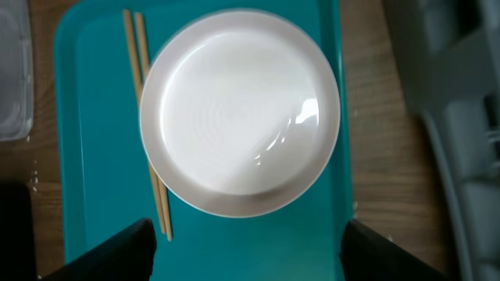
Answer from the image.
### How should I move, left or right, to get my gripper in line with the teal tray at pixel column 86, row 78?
Left

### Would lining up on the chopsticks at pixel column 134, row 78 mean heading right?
No

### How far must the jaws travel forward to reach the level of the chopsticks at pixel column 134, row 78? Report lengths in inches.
8.1 in

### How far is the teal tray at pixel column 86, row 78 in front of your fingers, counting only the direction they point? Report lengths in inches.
8.7 in

